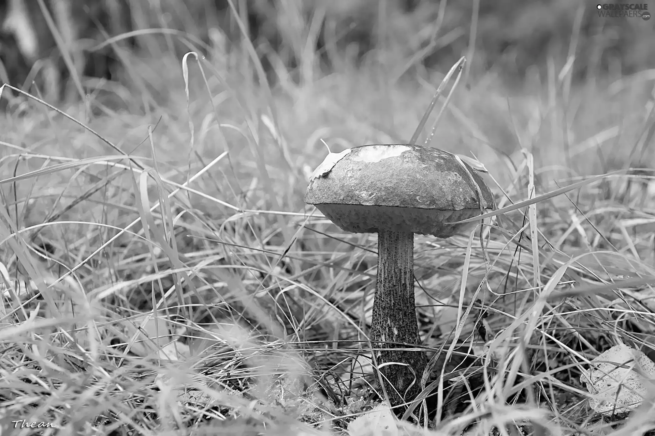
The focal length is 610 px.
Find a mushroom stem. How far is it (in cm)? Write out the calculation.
Position in the image: (397, 317)
Endpoints: (392, 231), (401, 403)
Apparent size = √((401 - 392)² + (403 - 231)²) = 172 px
Actual size ≈ 9.7 cm
Distance = focal length × actual size / apparent size = 610 × 9.7 / 172 = 34.4 cm
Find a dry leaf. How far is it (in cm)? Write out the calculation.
Position in the image: (328, 164)
Endpoints: (309, 180), (350, 148)
Apparent size = √((350 - 309)² + (180 - 148)²) = 52 px
Actual size ≈ 2.7 cm
Distance = focal length × actual size / apparent size = 610 × 2.7 / 52 = 31.7 cm
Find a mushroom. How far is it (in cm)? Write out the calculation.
Position in the image: (395, 218)
Endpoints: (395, 145), (399, 404)
Apparent size = √((399 - 395)² + (404 - 145)²) = 259 px
Actual size ≈ 13.4 cm
Distance = focal length × actual size / apparent size = 610 × 13.4 / 259 = 31.6 cm
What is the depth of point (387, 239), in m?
0.343
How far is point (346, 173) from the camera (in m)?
0.308
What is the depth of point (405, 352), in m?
0.342
